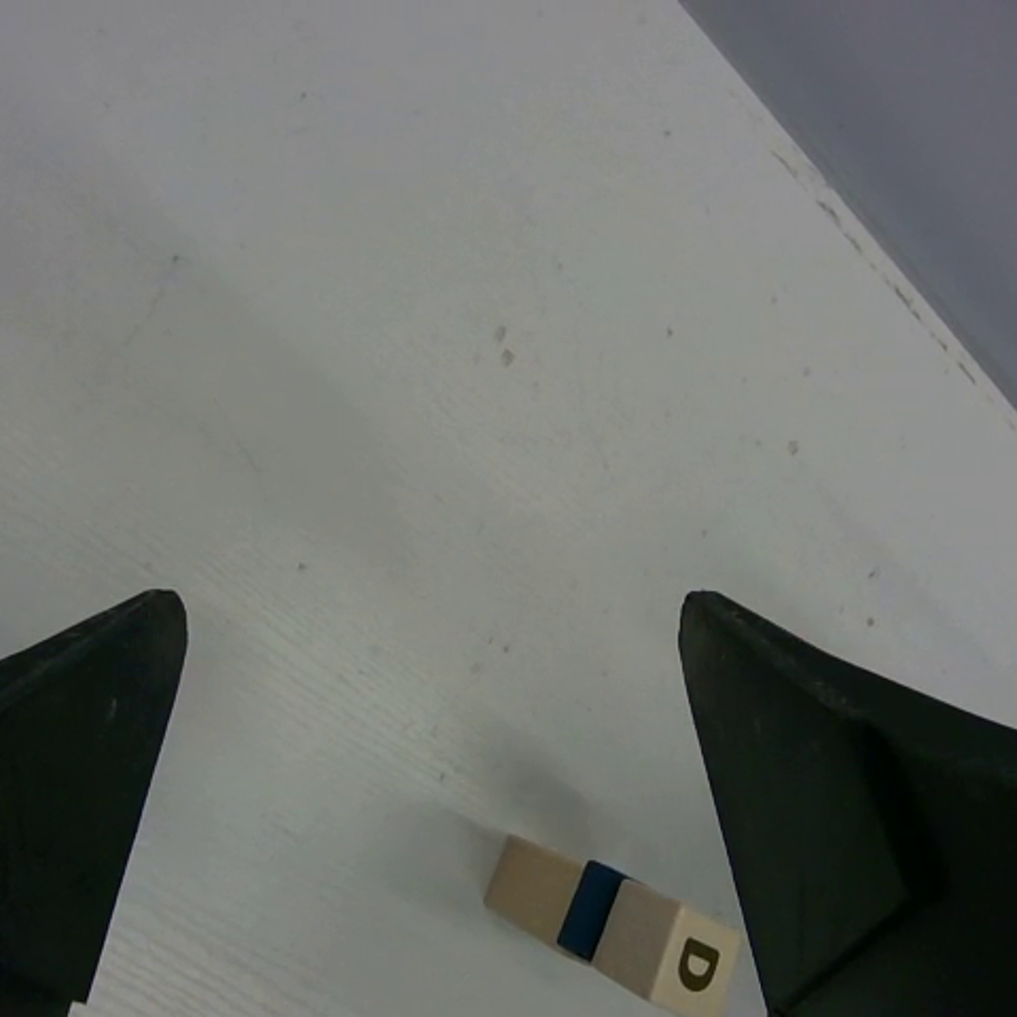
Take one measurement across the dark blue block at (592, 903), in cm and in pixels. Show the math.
Real span ≈ 3.2 cm
Edges: (572, 952), (608, 866)
Apparent span = √((608 - 572)² + (952 - 866)²) = 93 px
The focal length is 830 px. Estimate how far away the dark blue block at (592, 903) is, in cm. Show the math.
Depth = focal length · real span / apparent span = 830 · 3.2 / 93 = 28.6 cm
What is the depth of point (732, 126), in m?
0.47
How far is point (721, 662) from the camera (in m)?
0.13
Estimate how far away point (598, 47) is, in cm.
43.2
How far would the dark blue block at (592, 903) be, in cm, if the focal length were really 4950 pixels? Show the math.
Depth = focal length · real span / apparent span = 4950 · 3.2 / 93 = 170.3 cm
